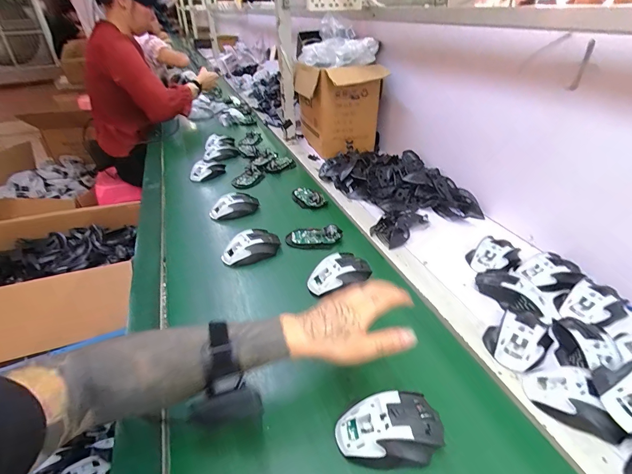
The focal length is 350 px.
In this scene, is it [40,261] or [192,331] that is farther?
[40,261]

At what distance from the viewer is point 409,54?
1036 millimetres

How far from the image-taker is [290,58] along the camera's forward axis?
109.0 centimetres

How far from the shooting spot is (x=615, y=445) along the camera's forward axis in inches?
15.03

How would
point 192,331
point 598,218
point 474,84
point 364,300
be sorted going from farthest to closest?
point 474,84, point 598,218, point 364,300, point 192,331

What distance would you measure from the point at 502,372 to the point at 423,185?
515 millimetres

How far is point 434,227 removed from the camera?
29.89 inches

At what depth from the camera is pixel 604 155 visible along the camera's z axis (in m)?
0.579

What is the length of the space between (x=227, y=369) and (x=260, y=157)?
847 mm

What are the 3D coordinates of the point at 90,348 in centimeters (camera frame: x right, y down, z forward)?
(-21.9, 10.9, 33.6)

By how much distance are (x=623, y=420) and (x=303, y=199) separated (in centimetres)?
68.4

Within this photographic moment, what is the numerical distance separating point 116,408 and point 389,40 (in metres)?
1.099

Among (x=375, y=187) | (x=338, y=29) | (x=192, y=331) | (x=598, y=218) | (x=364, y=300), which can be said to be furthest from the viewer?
(x=338, y=29)

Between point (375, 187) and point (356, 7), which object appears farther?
point (356, 7)

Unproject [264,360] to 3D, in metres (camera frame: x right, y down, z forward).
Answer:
(-0.057, 0.138, 0.386)

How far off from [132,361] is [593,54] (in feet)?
2.460

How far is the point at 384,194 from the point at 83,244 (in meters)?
0.930

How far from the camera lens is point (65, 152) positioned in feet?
5.945

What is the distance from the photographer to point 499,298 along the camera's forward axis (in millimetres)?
562

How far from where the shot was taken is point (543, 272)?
1.947 ft

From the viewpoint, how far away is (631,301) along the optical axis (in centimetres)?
56.8

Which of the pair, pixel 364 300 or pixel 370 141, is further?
pixel 370 141

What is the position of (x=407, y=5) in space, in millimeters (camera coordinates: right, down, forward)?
(295, -745, 1115)
